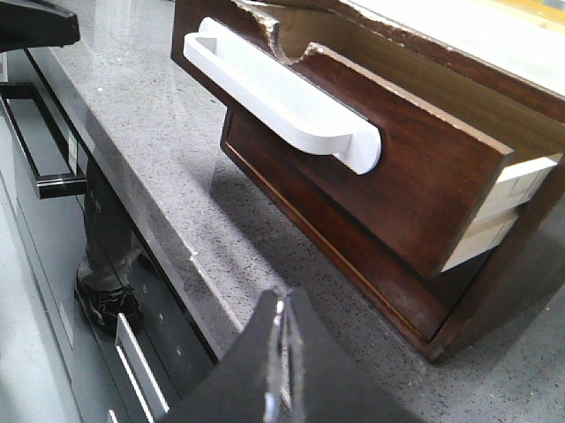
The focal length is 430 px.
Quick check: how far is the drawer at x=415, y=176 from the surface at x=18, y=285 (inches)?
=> Straight line: 53.4 in.
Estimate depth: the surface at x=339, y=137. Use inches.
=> The surface at x=339, y=137 sits about 9.6 in away.
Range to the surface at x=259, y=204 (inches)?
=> Its depth is about 18.0 in.
